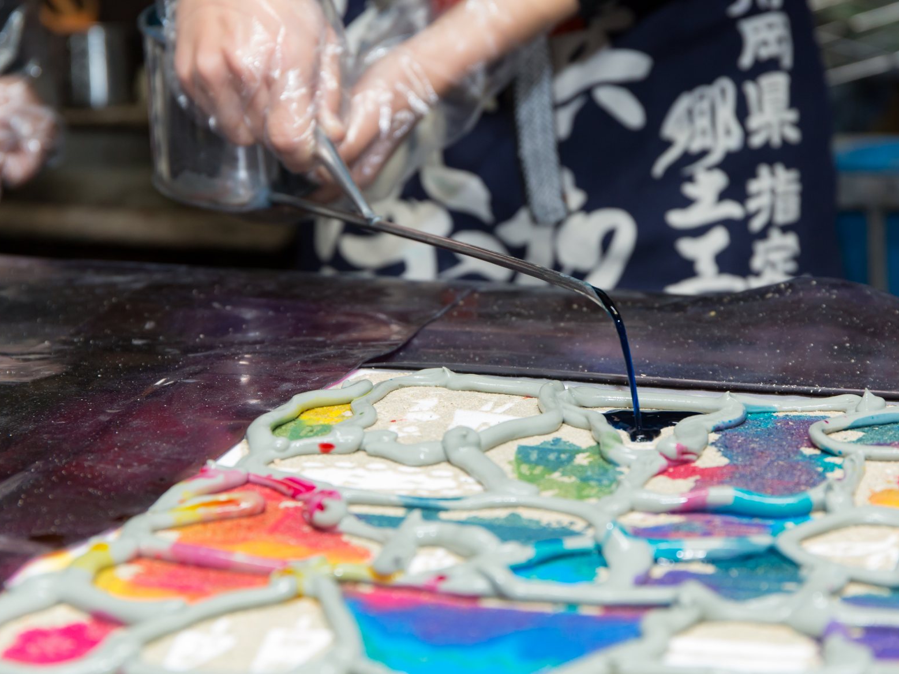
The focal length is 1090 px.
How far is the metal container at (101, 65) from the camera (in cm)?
326.6
